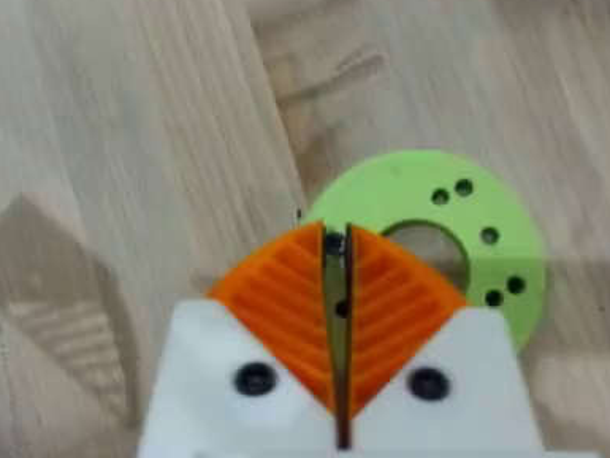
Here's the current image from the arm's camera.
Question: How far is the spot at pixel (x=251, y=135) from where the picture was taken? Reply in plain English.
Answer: As far as I can tell, the spot at pixel (x=251, y=135) is 238 mm from the camera.

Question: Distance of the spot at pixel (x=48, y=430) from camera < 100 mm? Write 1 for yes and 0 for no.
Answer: 0

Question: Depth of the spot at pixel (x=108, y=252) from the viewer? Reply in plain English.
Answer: Measured from the camera, the spot at pixel (x=108, y=252) is 240 mm away.

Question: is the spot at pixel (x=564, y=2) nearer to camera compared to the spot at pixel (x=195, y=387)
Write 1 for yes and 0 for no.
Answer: 0

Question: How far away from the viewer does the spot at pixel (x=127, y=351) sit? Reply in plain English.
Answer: The camera's distance to the spot at pixel (x=127, y=351) comes out to 233 mm.

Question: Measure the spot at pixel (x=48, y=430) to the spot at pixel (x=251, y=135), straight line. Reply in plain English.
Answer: The distance separating the spot at pixel (x=48, y=430) and the spot at pixel (x=251, y=135) is roughly 142 mm.

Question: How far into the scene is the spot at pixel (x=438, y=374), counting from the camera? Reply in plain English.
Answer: Looking through the camera, the spot at pixel (x=438, y=374) is about 140 mm away.

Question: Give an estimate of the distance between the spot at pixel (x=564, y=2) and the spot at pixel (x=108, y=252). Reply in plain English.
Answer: In the real scene, the spot at pixel (x=564, y=2) and the spot at pixel (x=108, y=252) are separated by 209 mm, point to point.

